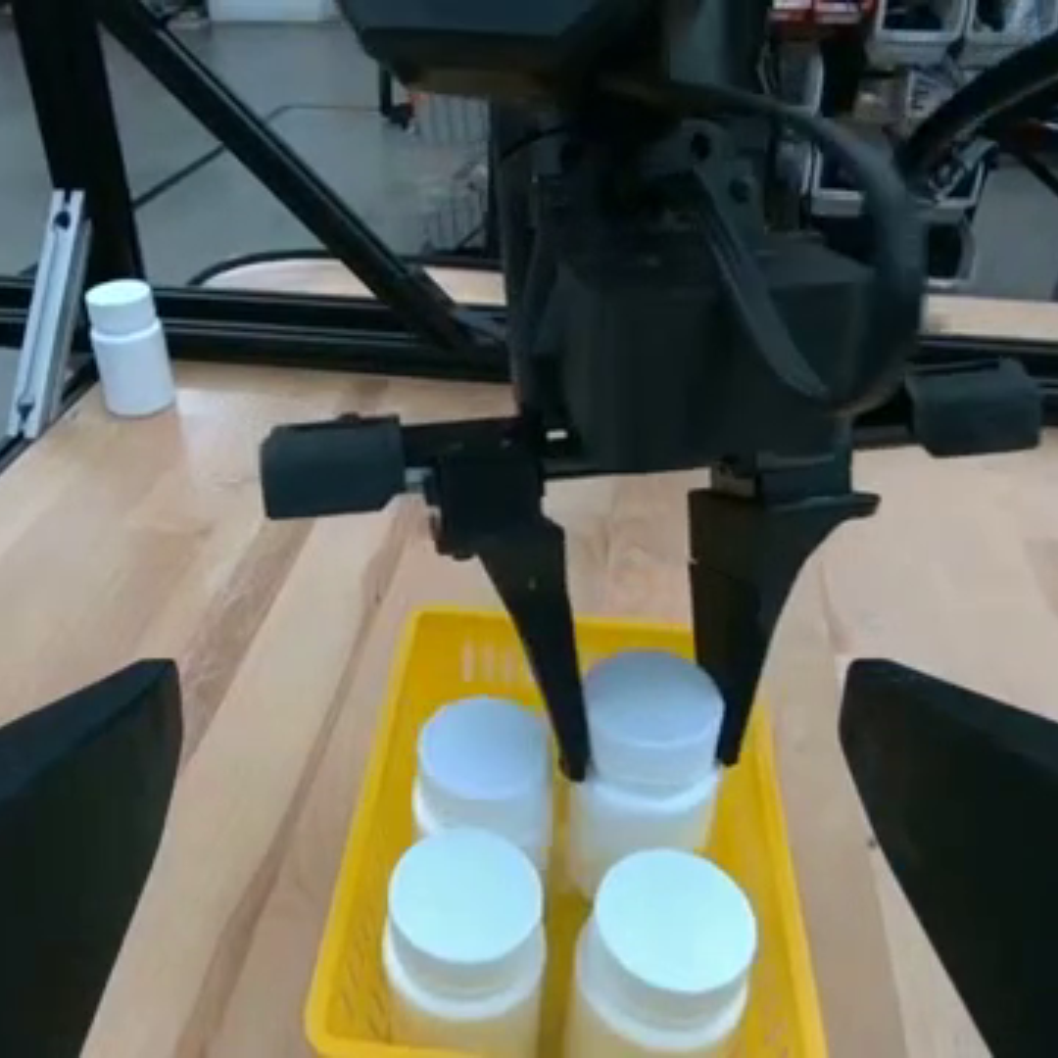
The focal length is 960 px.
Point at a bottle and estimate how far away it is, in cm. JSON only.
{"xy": [465, 941], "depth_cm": 21.0}
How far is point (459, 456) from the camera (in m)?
0.220
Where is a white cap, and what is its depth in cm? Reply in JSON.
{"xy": [656, 703], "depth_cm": 24.2}
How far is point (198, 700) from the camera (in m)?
0.371
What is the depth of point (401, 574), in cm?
43.3
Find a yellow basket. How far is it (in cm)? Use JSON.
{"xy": [459, 650], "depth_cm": 31.9}
